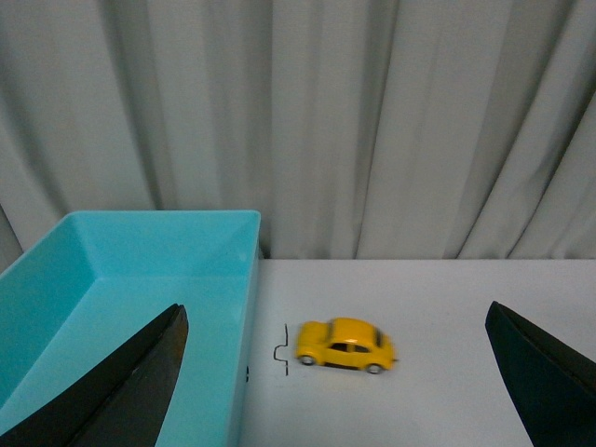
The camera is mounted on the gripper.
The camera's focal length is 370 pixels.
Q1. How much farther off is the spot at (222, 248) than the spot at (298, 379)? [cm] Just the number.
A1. 9.9

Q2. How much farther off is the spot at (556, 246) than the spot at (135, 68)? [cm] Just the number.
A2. 13.7

